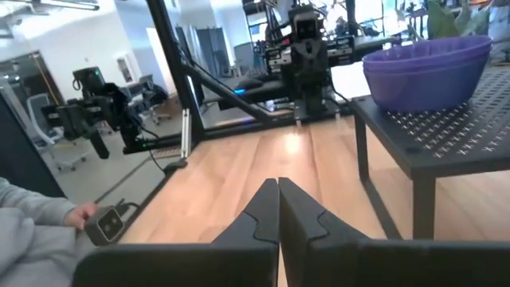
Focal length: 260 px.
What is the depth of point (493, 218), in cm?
29.6
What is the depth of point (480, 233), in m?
0.281
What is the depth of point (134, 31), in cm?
457.5
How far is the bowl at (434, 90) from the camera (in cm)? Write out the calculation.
True span ≈ 4.1 cm
Opposite edges: (426, 71), (430, 110)
Apparent span = sqrt((430 - 426)^2 + (110 - 71)^2) = 39 px
Distance from the camera = focal length * true span / apparent span = 260 * 4.1 / 39 = 27.3 cm
